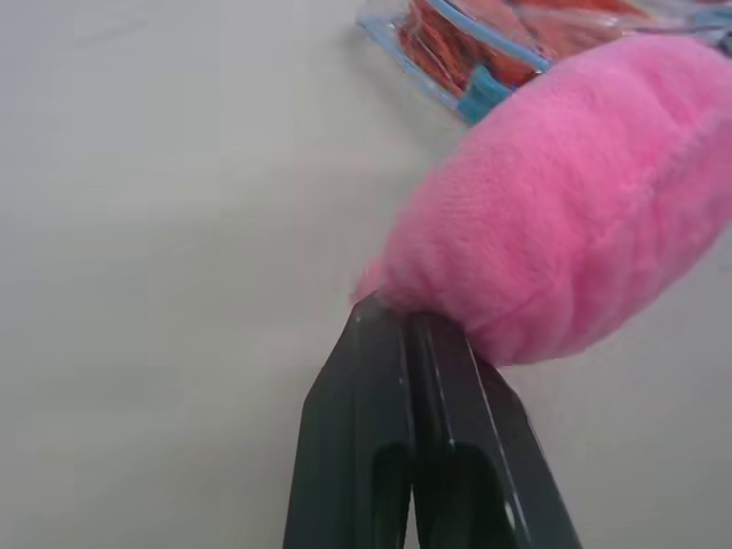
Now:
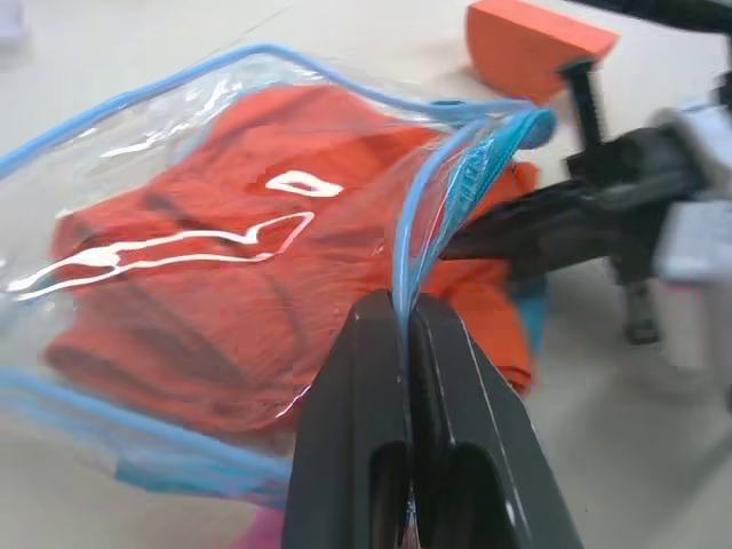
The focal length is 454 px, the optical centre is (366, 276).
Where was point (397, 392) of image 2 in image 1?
on the gripper
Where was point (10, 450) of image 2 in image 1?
[398, 82]
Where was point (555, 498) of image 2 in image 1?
on the gripper
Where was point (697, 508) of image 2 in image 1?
out of view
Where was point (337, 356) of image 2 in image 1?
on the gripper
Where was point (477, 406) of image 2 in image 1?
on the gripper
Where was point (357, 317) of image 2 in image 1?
on the gripper
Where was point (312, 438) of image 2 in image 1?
on the gripper
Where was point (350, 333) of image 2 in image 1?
on the gripper
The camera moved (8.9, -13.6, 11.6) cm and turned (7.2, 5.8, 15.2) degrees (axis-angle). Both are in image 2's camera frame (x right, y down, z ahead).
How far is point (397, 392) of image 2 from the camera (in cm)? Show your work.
Same point in image 1: it moves with the camera, so can't triangulate
Estimated depth ~ 6.3 cm
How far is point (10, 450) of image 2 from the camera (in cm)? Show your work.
Same point in image 1: (398, 82)
Lens distortion: small
Corrected for the turn = (398, 82) rotated by (-7.2, -5.8, -15.2) degrees = (310, 150)
Parallax in x = 310 - 10 = 300 px
Pixels from centre = 310 - 366 = -56 px
Depth = (focal length * move right - pixels from centre * move ahead) / parallax = (454 * 8.9 - (-56) * 11.6) / 300 = (4040.6 - (-649.6)) / 300 = 4690.2 / 300 = 15.6 cm
